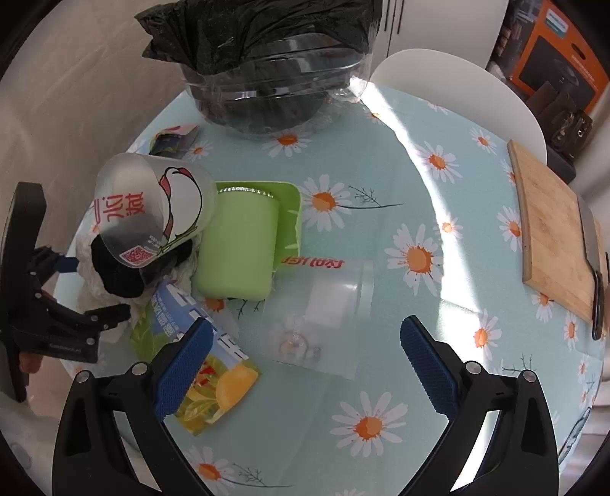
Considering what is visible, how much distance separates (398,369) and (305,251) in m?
0.130

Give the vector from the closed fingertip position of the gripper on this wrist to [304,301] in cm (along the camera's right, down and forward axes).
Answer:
(-0.1, 0.3, 6.1)

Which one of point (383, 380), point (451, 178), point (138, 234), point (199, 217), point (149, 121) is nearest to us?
point (138, 234)

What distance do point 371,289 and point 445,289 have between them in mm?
73

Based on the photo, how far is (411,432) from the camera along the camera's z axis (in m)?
0.144

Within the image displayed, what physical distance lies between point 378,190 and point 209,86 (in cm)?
19.6

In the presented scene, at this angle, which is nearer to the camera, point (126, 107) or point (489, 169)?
point (489, 169)

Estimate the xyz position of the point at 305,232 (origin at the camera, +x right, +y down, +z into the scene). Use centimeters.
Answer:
(0.1, -1.9, 21.1)

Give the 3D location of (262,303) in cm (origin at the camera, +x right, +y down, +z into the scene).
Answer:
(-3.5, 4.1, 19.1)

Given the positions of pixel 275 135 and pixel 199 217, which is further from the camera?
pixel 275 135

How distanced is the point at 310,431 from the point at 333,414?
2.4cm

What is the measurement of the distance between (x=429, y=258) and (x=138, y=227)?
0.739ft

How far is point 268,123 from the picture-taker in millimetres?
213

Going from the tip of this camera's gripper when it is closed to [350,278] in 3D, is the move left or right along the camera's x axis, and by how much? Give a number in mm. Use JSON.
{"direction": "right", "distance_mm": 38}

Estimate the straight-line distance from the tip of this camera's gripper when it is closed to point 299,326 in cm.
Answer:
5.8

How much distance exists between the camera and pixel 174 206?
10.9 centimetres

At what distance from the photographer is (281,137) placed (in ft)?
0.828

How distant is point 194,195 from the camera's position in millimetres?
126

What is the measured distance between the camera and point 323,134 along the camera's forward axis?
25.3 centimetres

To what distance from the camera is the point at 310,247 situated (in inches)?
8.09

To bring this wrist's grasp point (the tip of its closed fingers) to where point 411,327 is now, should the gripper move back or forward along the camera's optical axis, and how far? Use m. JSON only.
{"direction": "back", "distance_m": 0.031}

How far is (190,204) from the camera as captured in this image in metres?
0.123

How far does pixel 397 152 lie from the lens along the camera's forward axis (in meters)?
0.241

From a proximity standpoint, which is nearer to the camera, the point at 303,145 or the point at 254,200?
the point at 254,200

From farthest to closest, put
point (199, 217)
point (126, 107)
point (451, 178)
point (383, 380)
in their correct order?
point (126, 107), point (451, 178), point (383, 380), point (199, 217)

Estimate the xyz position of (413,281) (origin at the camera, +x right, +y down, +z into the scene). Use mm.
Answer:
(97, 25, 190)

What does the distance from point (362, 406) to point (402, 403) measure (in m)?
0.035
